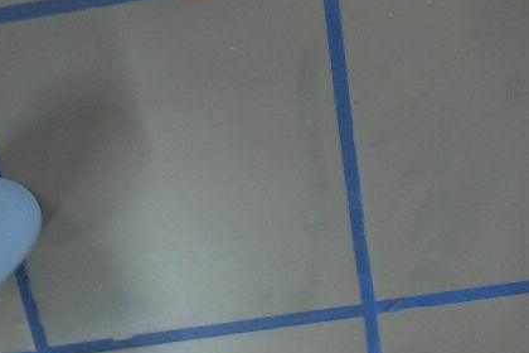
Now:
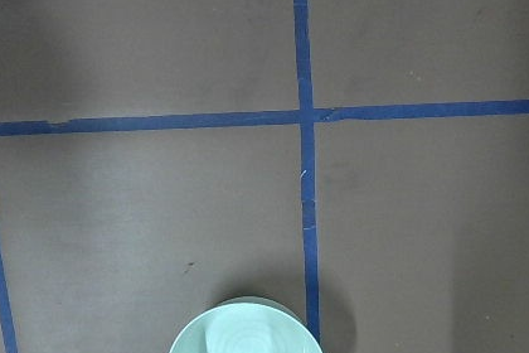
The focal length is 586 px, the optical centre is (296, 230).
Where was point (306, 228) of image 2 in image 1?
out of view
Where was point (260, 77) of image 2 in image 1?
[319, 278]
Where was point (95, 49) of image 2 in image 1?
[153, 269]
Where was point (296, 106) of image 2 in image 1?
[358, 301]
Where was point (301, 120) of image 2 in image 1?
[364, 313]
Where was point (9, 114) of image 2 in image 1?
[74, 335]
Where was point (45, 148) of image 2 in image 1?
out of view
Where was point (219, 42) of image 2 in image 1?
[276, 250]
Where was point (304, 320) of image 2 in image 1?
out of view
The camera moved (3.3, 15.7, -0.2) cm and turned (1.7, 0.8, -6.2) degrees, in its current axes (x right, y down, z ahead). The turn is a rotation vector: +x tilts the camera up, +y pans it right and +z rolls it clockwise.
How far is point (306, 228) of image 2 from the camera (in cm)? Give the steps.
In image 1: out of view, so can't triangulate
Depth ≈ 44.4 cm
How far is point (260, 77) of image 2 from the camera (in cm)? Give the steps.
In image 1: (319, 278)
Lens distortion: small
Without the rotation = (319, 278) rotated by (-1.7, -0.8, 6.2) degrees = (305, 297)
Parallax in y = 297 − 77 = 220 px
Pixels from centre = 297 − 230 = 67 px
Depth = (focal length × move down − pixels from centre × move ahead) / parallax = (586 × 15.7 − 67 × (-0.2)) / 220 = (9200.2 − (-13.4)) / 220 = 9213.6 / 220 = 41.9 cm
